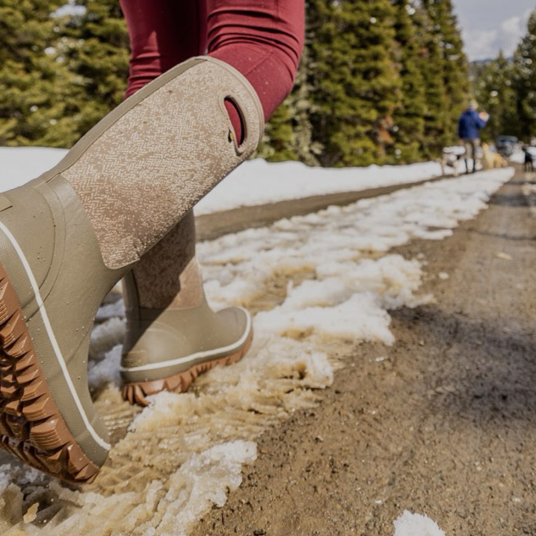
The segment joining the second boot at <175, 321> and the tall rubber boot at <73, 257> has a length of 265 mm.
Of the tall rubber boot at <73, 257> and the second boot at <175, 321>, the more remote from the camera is the second boot.
